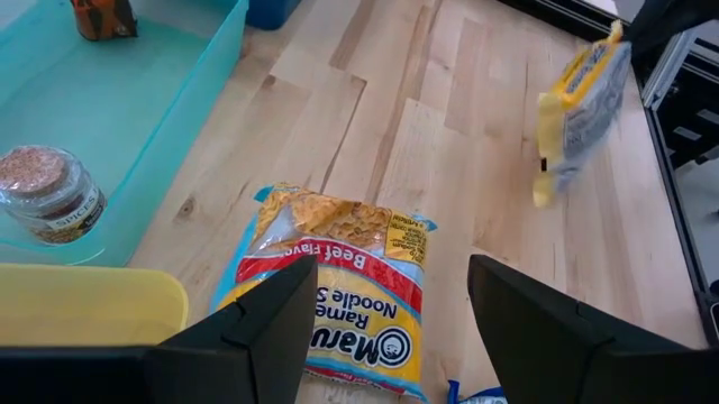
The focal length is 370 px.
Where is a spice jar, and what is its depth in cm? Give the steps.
Pixel: (51, 196)
Edge pixels: (21, 223), (75, 157)
Size in pixels = √((75 − 21)² + (223 − 157)²) = 85 px
Physical size ≈ 4.3 cm
Depth = focal length × physical size ÷ size in pixels = 370 × 4.3 ÷ 85 = 18.7 cm
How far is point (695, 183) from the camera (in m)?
1.932
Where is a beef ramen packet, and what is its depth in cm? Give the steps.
Pixel: (331, 297)
Edge pixels: (315, 374), (358, 202)
Size in pixels = √((358 − 315)² + (374 − 202)²) = 177 px
Physical size ≈ 10.2 cm
Depth = focal length × physical size ÷ size in pixels = 370 × 10.2 ÷ 177 = 21.3 cm
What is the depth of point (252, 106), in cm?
31.5
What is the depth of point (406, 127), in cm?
35.2
